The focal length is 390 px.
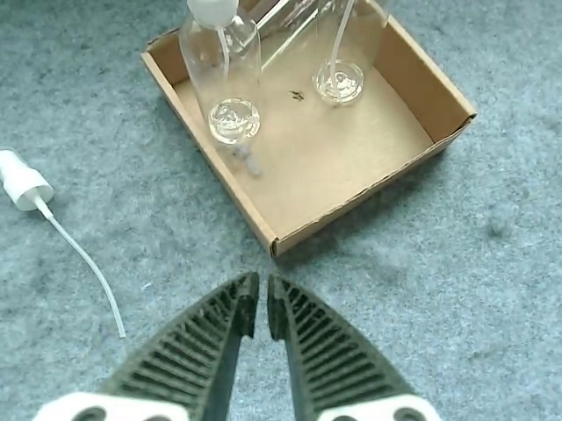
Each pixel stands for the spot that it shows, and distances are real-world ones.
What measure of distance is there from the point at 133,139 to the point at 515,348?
11.15 inches

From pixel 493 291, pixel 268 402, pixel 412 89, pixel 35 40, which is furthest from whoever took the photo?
pixel 35 40

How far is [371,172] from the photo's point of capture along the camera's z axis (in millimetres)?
271

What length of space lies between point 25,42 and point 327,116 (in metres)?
0.236

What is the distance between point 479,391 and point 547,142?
0.179 metres

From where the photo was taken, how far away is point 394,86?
288 millimetres

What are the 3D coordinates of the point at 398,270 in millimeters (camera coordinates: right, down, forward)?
(69, 38, 254)

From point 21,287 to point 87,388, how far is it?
7.5 cm

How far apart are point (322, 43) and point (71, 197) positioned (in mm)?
206

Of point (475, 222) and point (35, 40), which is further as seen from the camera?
point (35, 40)

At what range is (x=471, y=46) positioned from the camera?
0.309 metres

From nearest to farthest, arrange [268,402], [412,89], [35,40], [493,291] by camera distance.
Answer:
[268,402]
[493,291]
[412,89]
[35,40]

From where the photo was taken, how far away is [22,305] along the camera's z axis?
0.242 m

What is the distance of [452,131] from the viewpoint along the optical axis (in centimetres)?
26.0

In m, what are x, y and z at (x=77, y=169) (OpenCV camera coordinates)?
(-0.144, -0.028, 0.269)

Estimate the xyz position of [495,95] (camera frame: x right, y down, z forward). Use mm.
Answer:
(152, -86, 295)

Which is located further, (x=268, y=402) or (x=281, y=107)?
(x=281, y=107)

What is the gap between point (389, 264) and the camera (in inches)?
10.03

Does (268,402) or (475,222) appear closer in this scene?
(268,402)

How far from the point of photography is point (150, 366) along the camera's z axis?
3.37 inches

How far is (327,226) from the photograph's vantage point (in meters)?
0.261

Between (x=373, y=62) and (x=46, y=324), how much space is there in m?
0.282

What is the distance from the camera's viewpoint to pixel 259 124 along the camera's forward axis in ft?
0.893
